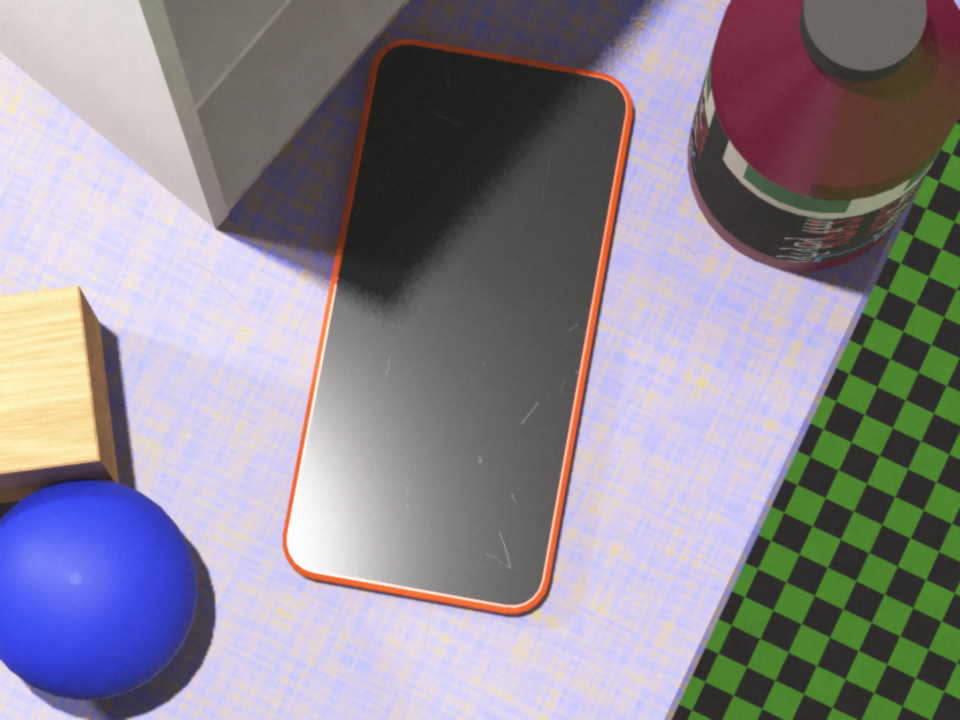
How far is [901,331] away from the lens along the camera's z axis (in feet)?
6.243

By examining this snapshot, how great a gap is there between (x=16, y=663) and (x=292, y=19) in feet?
0.674

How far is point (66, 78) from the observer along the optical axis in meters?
1.055

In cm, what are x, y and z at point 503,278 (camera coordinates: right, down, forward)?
(0.7, -2.3, 109.7)

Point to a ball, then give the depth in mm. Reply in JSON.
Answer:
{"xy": [92, 589], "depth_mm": 1031}

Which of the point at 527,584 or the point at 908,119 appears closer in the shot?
the point at 908,119

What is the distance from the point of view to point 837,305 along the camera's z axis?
110.5 centimetres

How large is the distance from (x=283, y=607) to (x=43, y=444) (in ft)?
0.313

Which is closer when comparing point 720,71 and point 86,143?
point 720,71

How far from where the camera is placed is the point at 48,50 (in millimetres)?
1031

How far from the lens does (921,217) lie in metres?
1.912

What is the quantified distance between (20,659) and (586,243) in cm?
20.1

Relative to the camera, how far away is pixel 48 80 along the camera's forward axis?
3.573 ft

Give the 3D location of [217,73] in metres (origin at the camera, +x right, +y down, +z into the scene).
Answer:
(-0.066, -0.072, 0.970)

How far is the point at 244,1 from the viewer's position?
0.973m

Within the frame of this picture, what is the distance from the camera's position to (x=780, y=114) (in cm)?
97.3

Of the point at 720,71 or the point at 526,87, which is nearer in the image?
the point at 720,71

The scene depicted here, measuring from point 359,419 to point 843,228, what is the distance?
5.92 inches
